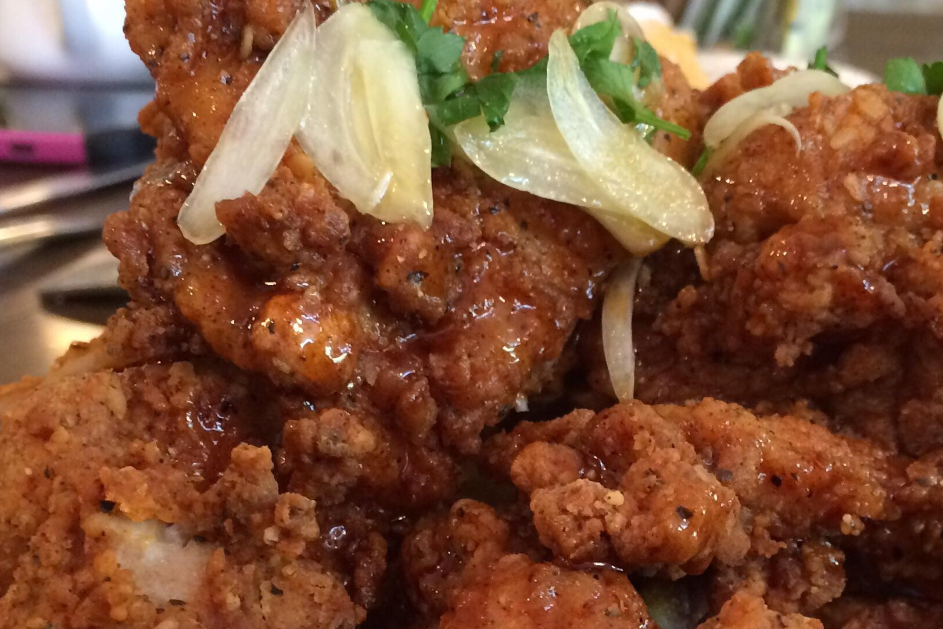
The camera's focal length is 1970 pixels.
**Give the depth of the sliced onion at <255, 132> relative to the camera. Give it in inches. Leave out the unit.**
8.4

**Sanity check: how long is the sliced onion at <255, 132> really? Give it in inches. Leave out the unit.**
1.1

